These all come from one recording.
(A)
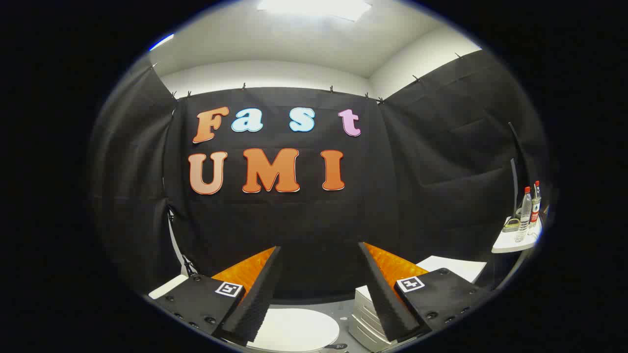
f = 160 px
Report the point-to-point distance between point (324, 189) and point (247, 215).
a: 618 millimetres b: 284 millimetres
a

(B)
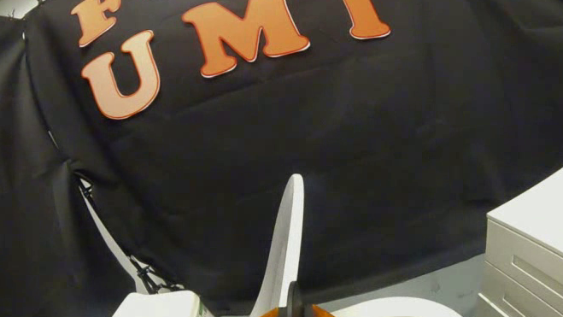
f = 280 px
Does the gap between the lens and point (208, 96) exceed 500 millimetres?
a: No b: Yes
b

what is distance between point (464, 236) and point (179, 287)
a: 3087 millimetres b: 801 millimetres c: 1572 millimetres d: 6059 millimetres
c

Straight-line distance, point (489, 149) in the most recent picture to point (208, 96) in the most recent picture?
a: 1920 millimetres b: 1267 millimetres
b

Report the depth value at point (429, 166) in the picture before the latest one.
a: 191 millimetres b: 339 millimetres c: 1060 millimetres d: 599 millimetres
c

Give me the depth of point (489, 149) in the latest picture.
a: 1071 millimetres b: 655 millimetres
a

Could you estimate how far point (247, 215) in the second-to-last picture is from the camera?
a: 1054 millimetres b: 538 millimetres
a

